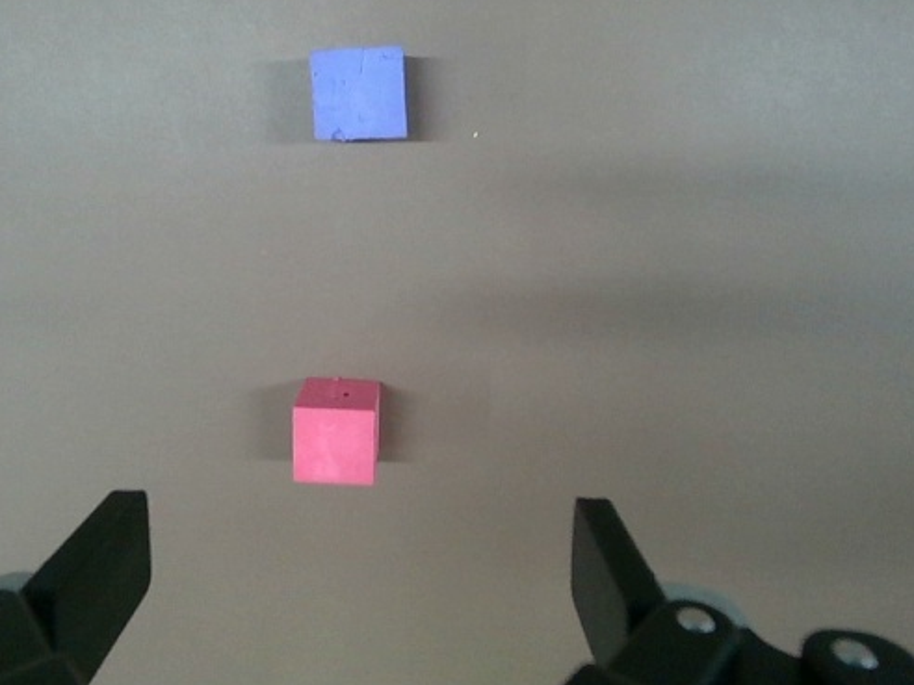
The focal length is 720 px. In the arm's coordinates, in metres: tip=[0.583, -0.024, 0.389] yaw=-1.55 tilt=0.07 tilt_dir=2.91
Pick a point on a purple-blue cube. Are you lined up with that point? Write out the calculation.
Purple-blue cube: at (361, 95)
Where the gripper would land: (403, 266)
Error right in the picture ≈ -0.023 m
Error up in the picture ≈ 0.125 m
Picture right, in the arm's axes = (cos(yaw), sin(yaw)) = (cos(-1.55), sin(-1.55)) = (0.021, -1.000)
Picture up, in the arm's axes = (-sin(yaw), cos(yaw)) = (1.000, 0.021)
Move = error right × picture right + error up × picture up = -0.023 × (0.021, -1.000) + 0.125 × (1.000, 0.021) = (0.125, 0.026) m
New position = tip + move = (0.583, -0.024) + (0.125, 0.026) = (0.708, 0.002) m
Length of the move = √(0.125² + 0.026²) = 0.128 m
Lined up (within 0.02 m)? 0.128 ≥ 0.02, so no
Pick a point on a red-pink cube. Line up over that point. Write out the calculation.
Red-pink cube: at (339, 431)
Where the gripper would land: (403, 266)
Error right in the picture ≈ -0.047 m
Error up in the picture ≈ -0.112 m
Picture right, in the arm's axes = (cos(yaw), sin(yaw)) = (cos(-1.55), sin(-1.55)) = (0.021, -1.000)
Picture up, in the arm's axes = (-sin(yaw), cos(yaw)) = (1.000, 0.021)
Move = error right × picture right + error up × picture up = -0.047 × (0.021, -1.000) + (-0.112) × (1.000, 0.021) = (-0.113, 0.045) m
New position = tip + move = (0.583, -0.024) + (-0.113, 0.045) = (0.470, 0.021) m
Length of the move = √((-0.113)² + 0.045²) = 0.122 m
Lined up to begin with (within 0.02 m)? 0.122 ≥ 0.02, so no
